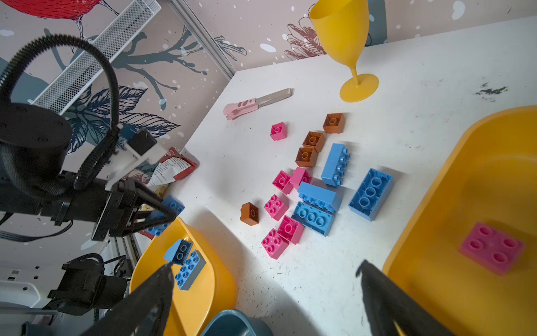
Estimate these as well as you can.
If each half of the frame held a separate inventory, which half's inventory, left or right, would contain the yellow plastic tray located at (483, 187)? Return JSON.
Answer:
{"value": "right"}
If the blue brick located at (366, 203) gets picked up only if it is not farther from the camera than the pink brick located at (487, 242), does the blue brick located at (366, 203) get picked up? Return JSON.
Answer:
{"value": "no"}
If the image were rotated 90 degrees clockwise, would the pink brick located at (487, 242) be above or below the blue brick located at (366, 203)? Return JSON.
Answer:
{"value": "below"}
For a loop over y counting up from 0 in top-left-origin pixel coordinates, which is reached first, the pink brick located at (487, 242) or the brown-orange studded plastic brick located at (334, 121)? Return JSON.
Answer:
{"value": "the brown-orange studded plastic brick"}
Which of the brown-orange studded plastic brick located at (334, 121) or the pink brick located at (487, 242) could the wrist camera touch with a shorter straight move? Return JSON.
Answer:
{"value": "the pink brick"}
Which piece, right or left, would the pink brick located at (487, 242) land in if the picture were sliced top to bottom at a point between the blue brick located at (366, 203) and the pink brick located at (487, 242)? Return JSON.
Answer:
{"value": "right"}
